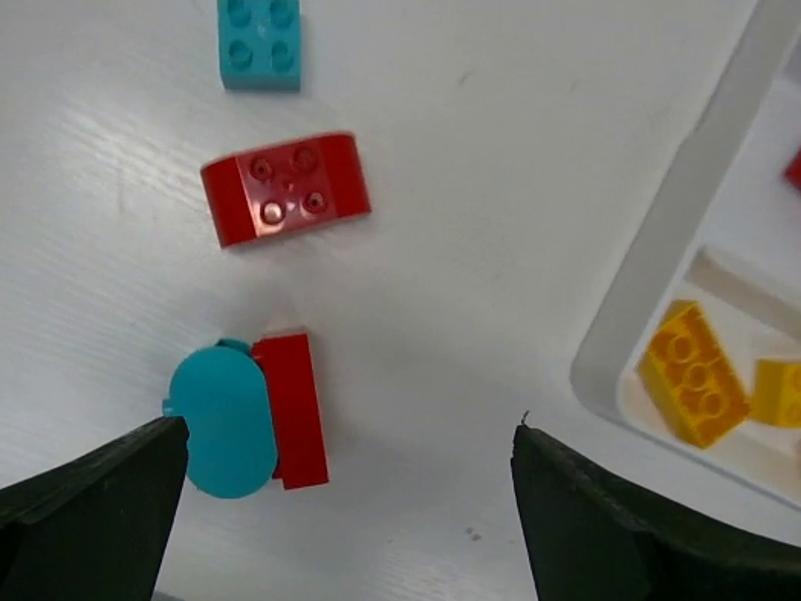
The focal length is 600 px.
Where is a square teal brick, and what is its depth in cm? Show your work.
Location: (260, 40)
Opposite edges: (219, 45), (300, 45)
Apparent size = 300 - 219 = 81 px
Physical size ≈ 3.1 cm
Depth = focal length * physical size / apparent size = 600 * 3.1 / 81 = 23.0 cm
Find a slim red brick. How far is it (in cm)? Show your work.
Location: (291, 410)
Opposite edges: (278, 335), (303, 486)
Apparent size = sqrt((303 - 278)^2 + (486 - 335)^2) = 153 px
Physical size ≈ 6.3 cm
Depth = focal length * physical size / apparent size = 600 * 6.3 / 153 = 24.7 cm
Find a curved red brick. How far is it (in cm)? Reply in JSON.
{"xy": [285, 188], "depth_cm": 22.2}
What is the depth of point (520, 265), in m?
0.28
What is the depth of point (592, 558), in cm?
9.6
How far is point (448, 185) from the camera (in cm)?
26.8
